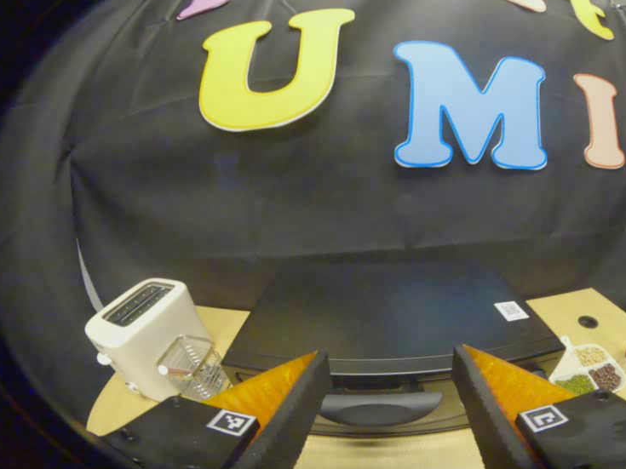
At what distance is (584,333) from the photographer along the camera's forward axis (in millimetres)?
305

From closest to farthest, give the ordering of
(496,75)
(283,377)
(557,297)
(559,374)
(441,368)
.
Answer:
(283,377)
(441,368)
(559,374)
(496,75)
(557,297)

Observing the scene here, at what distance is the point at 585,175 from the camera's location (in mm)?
355

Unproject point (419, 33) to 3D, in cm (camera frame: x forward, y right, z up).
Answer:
(36.7, 17.2, 45.5)

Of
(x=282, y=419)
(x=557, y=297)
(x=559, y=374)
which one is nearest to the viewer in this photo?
(x=282, y=419)

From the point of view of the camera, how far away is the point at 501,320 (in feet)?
0.73

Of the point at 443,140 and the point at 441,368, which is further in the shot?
the point at 443,140

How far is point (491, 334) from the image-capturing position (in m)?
0.20

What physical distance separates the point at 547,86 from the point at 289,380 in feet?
2.21

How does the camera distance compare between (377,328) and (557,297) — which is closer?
(377,328)

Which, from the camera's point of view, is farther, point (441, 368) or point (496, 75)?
point (496, 75)

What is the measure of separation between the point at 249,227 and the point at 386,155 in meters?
0.31

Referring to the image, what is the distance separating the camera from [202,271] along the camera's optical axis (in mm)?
615

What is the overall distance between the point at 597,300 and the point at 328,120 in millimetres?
805

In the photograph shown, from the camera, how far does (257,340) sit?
0.26 meters

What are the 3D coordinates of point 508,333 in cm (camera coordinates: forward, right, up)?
(19.9, 18.4, -11.5)

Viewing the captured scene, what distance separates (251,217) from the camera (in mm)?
532

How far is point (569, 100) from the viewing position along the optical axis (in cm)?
31.0

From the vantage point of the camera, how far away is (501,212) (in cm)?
44.1

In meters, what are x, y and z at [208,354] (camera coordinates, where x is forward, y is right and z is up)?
(0.355, -0.171, -0.200)

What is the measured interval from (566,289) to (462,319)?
58.0 cm

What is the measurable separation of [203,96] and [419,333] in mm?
589

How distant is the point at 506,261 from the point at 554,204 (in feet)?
0.60
